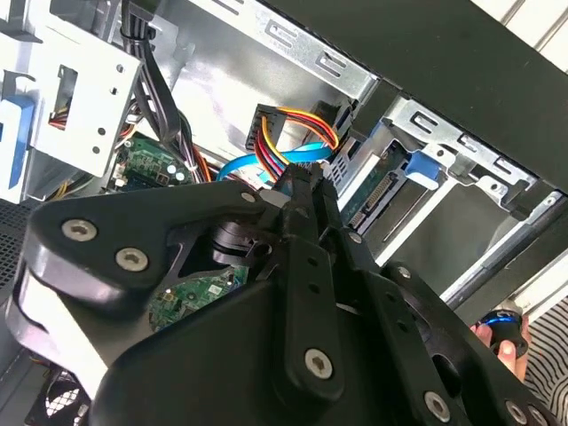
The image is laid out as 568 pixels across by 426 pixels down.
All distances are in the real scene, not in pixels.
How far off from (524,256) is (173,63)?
0.240 metres

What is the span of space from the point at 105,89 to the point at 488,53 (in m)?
0.152

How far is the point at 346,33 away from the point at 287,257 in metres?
0.088

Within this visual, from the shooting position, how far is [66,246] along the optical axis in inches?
2.55

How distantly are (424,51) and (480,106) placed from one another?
3.3cm

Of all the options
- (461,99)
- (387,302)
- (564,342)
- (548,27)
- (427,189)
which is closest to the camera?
(387,302)

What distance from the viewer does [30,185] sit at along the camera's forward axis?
7.13 inches

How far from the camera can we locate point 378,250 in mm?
203

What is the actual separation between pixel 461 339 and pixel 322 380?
5.7cm

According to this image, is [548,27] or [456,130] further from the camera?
[548,27]

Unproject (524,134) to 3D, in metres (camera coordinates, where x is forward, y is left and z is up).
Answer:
(0.145, -0.101, 0.032)

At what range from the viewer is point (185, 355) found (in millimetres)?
61

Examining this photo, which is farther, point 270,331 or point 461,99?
point 461,99

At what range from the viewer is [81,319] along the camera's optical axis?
63 millimetres

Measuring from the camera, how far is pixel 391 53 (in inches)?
5.11

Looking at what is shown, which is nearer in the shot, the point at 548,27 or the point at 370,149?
the point at 370,149

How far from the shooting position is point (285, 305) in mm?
74

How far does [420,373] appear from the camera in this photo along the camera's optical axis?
2.84 inches

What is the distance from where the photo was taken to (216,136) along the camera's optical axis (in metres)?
0.326

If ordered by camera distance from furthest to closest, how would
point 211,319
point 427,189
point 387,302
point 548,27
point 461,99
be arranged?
point 548,27 → point 427,189 → point 461,99 → point 387,302 → point 211,319

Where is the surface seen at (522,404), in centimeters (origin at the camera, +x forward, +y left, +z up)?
(8.2, -5.6, -4.5)

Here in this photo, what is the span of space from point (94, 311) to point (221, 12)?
0.365ft

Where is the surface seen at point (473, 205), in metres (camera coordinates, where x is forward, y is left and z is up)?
(0.234, -0.128, 0.004)
